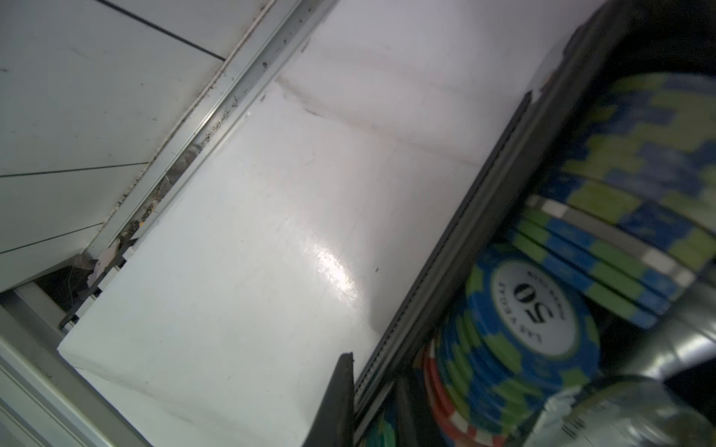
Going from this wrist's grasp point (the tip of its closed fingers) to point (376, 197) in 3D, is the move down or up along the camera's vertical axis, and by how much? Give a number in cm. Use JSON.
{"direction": "up", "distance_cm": 6.0}

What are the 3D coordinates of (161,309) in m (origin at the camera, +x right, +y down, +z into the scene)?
(-0.103, 0.041, 0.127)

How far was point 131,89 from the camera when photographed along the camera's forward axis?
105 mm

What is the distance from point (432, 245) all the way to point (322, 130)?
61mm

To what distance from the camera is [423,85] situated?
0.291ft

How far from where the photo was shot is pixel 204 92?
0.395 feet

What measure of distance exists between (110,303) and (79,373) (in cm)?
5.3

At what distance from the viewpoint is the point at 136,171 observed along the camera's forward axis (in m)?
0.135

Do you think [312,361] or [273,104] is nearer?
[273,104]

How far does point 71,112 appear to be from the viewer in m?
0.096

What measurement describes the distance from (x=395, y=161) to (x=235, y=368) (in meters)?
0.125

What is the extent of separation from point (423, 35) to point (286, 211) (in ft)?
0.261

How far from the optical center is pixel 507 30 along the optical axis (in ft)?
0.267

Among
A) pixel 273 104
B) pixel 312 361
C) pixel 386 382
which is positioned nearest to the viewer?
pixel 386 382

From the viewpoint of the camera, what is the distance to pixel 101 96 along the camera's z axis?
0.100m

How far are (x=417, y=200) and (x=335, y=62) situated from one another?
0.057 m

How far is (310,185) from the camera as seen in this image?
103mm

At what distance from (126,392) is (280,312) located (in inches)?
4.33

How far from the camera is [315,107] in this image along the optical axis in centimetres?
9.6

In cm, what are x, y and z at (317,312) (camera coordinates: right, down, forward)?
(-2.1, 3.9, 11.4)

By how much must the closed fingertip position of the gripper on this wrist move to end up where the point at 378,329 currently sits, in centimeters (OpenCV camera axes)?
(0.6, -0.6, 1.7)

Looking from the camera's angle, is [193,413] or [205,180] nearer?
[205,180]

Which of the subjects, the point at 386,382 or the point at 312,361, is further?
the point at 312,361

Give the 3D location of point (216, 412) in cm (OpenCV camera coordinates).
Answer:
(-8.1, 9.7, 13.6)

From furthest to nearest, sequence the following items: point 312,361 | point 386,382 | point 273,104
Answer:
point 312,361 > point 273,104 > point 386,382

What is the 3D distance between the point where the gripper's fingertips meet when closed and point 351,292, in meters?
0.027

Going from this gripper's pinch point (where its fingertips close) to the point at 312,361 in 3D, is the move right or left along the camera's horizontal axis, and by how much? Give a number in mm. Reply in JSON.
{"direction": "left", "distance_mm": 25}
